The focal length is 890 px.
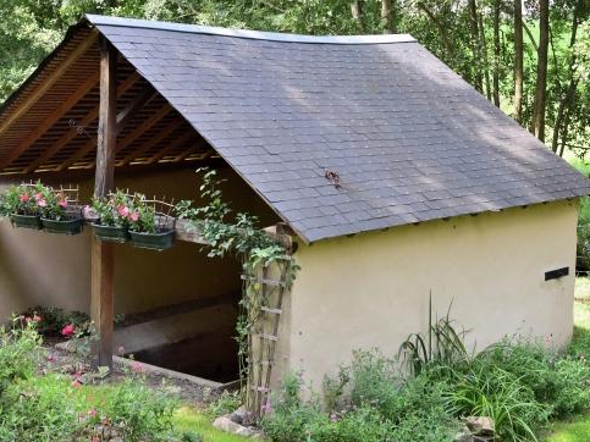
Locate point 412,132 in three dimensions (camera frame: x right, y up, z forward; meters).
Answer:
(1.38, 1.04, 10.57)

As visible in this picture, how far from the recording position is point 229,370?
1150 cm

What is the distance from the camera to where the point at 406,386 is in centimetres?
865

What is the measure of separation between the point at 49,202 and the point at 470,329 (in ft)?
15.9

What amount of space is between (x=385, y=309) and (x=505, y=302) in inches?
89.7

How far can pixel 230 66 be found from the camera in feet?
31.4

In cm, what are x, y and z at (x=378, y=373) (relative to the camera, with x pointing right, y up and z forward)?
(78, -142, 838)

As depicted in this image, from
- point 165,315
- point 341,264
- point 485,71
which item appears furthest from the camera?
point 485,71

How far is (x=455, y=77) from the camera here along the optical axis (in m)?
12.5

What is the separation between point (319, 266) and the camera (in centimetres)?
815

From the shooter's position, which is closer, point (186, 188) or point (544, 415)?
point (544, 415)

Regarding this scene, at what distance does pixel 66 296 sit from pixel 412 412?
18.0ft

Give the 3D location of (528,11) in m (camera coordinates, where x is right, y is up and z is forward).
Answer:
(5.00, 4.50, 19.34)

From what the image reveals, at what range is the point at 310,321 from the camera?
319 inches

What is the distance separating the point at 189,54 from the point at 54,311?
4.13 m

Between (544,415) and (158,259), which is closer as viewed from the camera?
(544,415)

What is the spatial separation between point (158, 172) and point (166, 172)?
214 millimetres

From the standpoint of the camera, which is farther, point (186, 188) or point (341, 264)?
point (186, 188)

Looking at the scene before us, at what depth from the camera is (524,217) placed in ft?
35.4

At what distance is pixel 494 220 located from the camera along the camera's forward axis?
33.9 ft

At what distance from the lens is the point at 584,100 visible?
1947 cm

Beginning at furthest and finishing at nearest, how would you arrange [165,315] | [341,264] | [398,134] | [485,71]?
[485,71]
[165,315]
[398,134]
[341,264]

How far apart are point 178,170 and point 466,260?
5.02 meters
